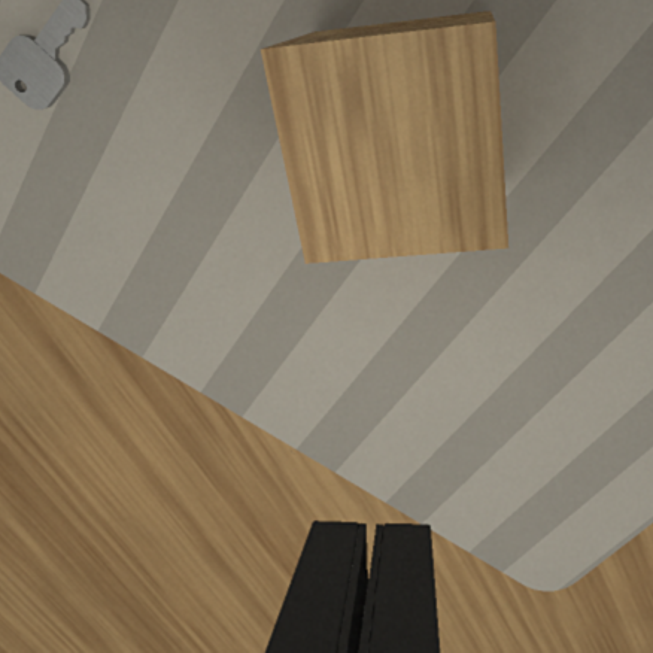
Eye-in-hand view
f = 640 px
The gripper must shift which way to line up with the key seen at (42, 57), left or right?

Left

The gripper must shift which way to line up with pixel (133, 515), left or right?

Left

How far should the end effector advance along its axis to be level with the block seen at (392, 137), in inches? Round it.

Approximately 3 in

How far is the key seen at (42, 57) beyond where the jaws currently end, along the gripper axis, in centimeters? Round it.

Approximately 13 cm

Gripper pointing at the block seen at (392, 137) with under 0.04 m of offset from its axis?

No

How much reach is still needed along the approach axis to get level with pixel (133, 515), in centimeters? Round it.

Approximately 15 cm

